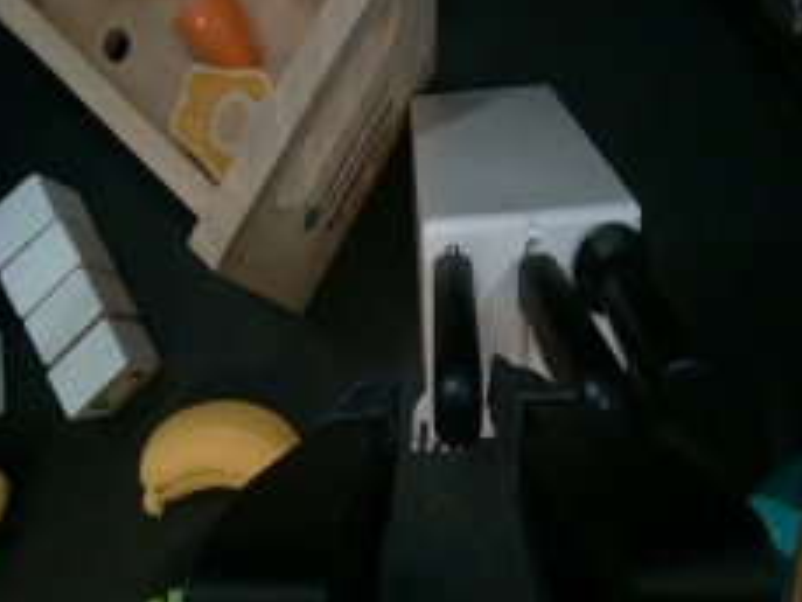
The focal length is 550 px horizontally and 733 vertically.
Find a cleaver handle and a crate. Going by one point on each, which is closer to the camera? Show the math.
Cleaver handle: pixel (453, 327), depth ≈ 14.5 cm
Crate: pixel (271, 36), depth ≈ 30.6 cm
Depths: 14.5 < 30.6
Closer to the camera: cleaver handle
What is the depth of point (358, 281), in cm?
31.0
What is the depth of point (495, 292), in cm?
18.2
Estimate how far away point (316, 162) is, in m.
0.22
